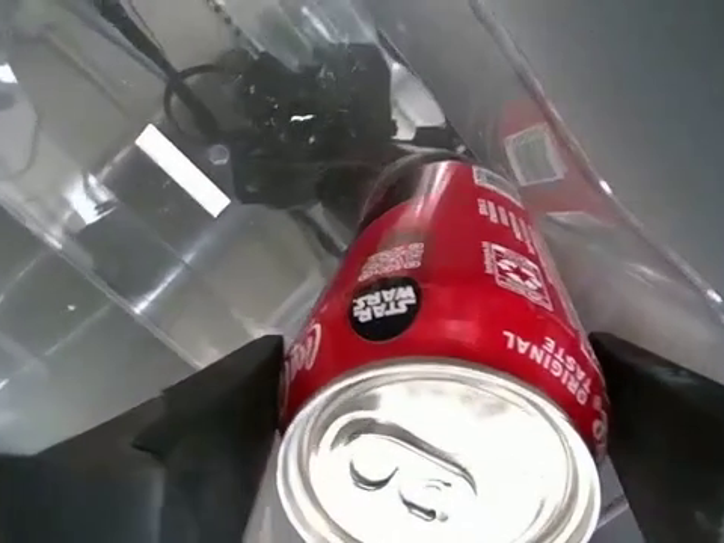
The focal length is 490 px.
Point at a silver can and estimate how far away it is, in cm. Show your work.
Location: (433, 454)
Edge pixels: (279, 450), (587, 450)
Apparent span = 587 − 279 = 308 px
Physical span ≈ 5.1 cm
Depth = focal length × physical span ÷ apparent span = 490 × 5.1 ÷ 308 = 8.1 cm
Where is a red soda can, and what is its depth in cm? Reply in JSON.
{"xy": [444, 394], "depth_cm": 8.0}
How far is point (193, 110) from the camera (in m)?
0.177
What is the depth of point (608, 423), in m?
0.091
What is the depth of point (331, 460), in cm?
8.7
